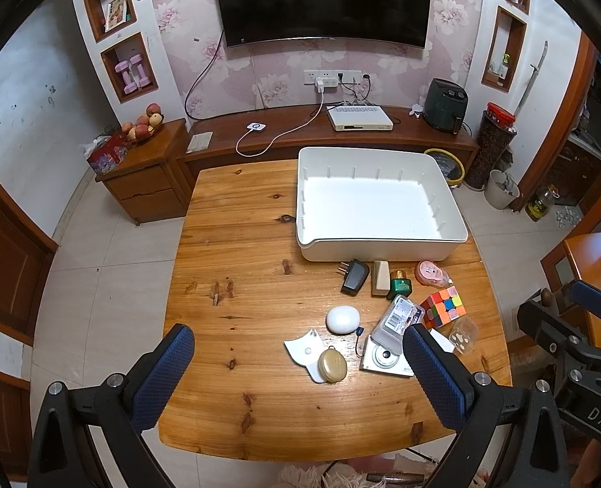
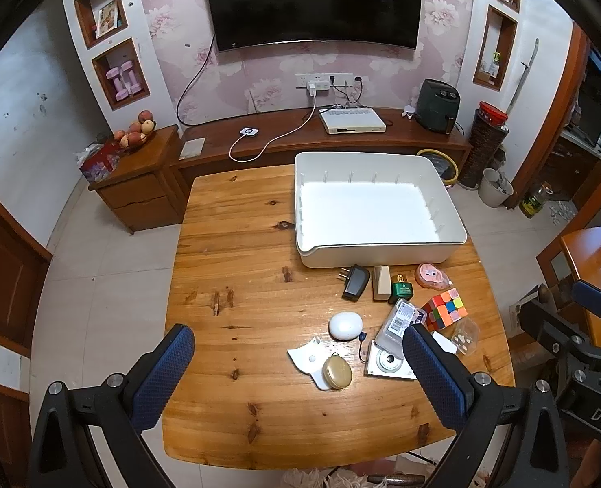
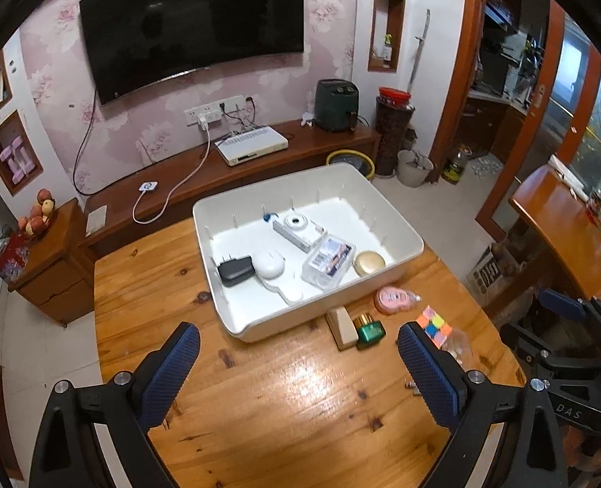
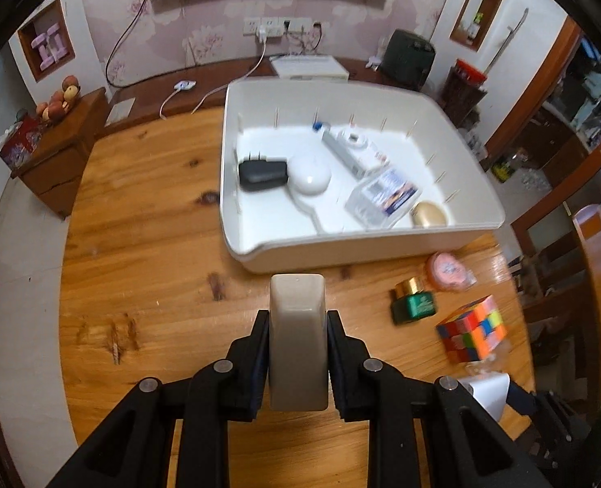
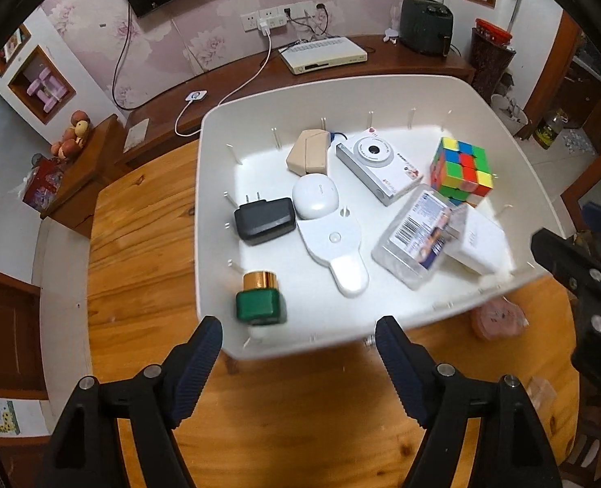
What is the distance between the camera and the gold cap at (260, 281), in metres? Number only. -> 0.204
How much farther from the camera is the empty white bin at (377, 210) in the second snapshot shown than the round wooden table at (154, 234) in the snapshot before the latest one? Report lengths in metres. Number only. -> 0.263
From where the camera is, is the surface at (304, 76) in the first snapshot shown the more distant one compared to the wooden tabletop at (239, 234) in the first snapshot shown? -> Yes.
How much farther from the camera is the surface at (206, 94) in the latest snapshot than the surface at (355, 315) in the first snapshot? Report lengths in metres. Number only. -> 0.473
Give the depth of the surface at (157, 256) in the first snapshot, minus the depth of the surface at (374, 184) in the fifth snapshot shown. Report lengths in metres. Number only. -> 0.983
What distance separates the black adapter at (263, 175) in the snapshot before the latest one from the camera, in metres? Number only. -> 0.275
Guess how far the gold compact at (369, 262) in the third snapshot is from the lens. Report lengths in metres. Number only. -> 0.402
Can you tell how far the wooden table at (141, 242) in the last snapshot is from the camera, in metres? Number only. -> 0.277
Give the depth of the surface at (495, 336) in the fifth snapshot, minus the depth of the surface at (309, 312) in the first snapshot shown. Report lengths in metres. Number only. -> -0.228
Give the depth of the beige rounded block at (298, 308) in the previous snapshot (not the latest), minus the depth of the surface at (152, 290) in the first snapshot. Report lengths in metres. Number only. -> -1.024
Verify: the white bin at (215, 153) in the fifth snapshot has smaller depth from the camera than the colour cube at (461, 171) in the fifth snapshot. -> No.
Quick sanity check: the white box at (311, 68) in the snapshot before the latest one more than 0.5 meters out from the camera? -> Yes.
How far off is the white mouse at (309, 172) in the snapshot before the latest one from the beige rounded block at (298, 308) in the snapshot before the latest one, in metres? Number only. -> 0.198
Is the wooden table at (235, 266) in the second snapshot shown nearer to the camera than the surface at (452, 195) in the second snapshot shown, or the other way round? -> wooden table at (235, 266) in the second snapshot shown
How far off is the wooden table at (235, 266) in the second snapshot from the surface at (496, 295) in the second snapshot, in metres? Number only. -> 1.343
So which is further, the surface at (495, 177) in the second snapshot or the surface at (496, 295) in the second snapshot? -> surface at (495, 177) in the second snapshot
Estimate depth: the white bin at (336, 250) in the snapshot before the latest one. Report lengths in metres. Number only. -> 0.211
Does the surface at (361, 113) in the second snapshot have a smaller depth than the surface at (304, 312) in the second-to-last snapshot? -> No.
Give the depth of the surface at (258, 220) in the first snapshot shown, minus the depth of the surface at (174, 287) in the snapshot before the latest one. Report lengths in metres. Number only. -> 0.274
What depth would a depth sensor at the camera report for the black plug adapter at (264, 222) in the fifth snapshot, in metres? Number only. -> 0.233
